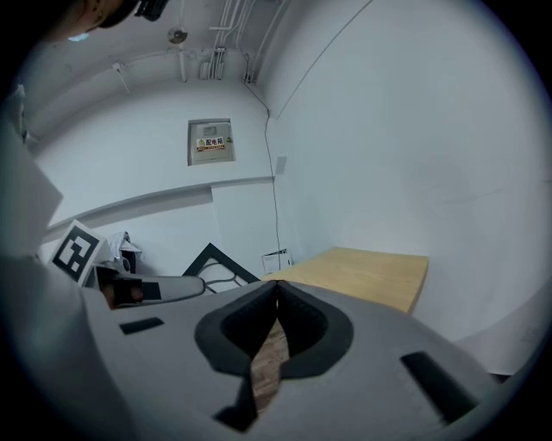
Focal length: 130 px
When the spot at x=264, y=243 and the spot at x=329, y=102 are compared by distance to the camera, the closer is the spot at x=329, y=102.
Of the spot at x=354, y=232 and the spot at x=275, y=150, nearest the camera position is the spot at x=354, y=232.
The spot at x=324, y=158 sits eighty-three centimetres from the camera.
